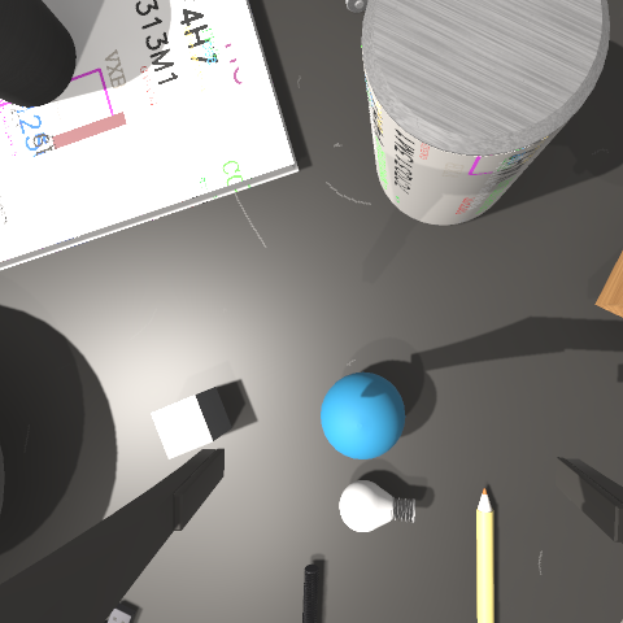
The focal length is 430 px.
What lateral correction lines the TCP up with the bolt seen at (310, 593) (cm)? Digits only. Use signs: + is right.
-3.6
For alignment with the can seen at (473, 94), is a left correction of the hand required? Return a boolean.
False
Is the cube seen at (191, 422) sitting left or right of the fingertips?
left
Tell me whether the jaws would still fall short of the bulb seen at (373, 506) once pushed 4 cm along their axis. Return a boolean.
True
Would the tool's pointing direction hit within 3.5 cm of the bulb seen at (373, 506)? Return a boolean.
False
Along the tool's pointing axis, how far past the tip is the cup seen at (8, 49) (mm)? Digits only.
69
